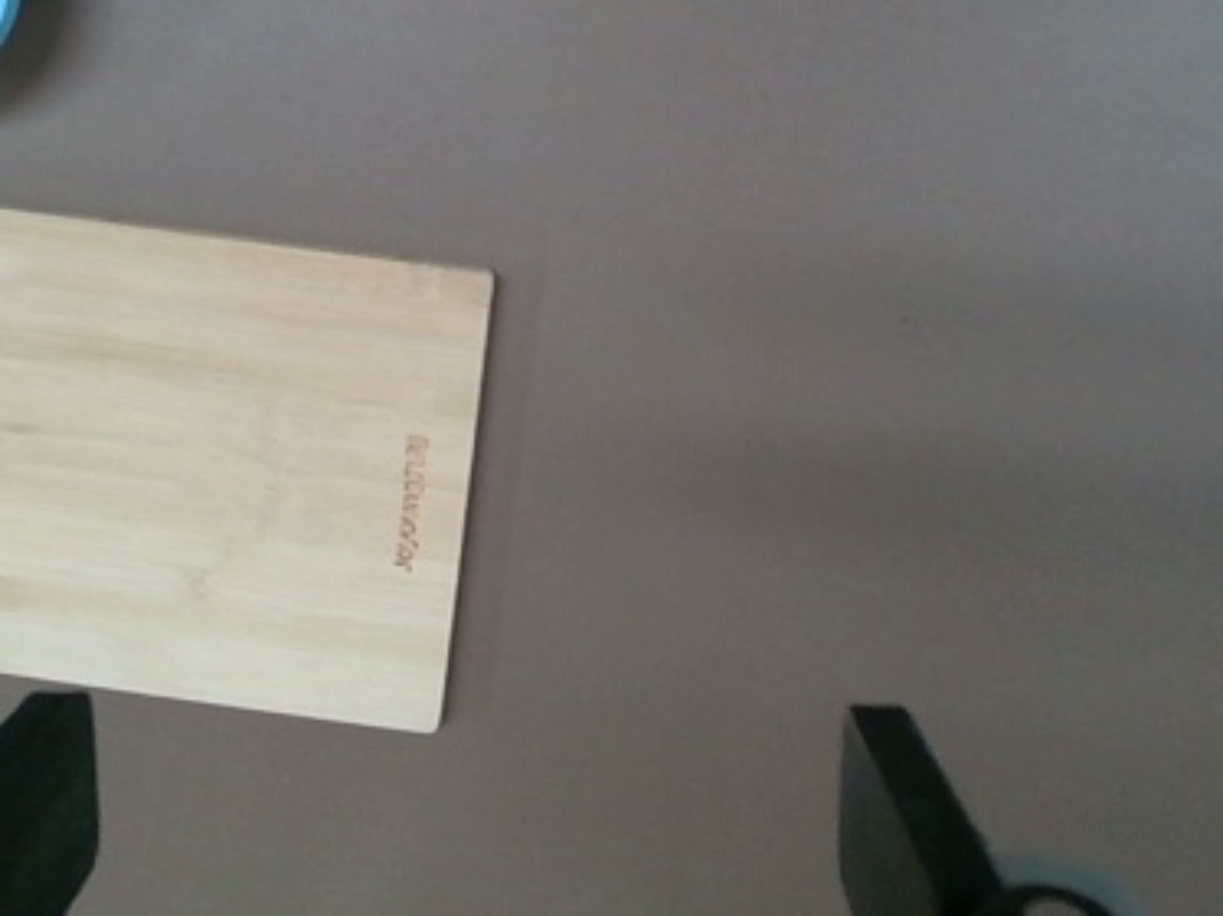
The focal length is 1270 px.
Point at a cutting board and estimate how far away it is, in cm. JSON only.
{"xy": [207, 436], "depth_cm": 62.1}
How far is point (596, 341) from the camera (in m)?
0.621
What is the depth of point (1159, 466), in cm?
62.4
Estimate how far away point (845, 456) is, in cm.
62.7
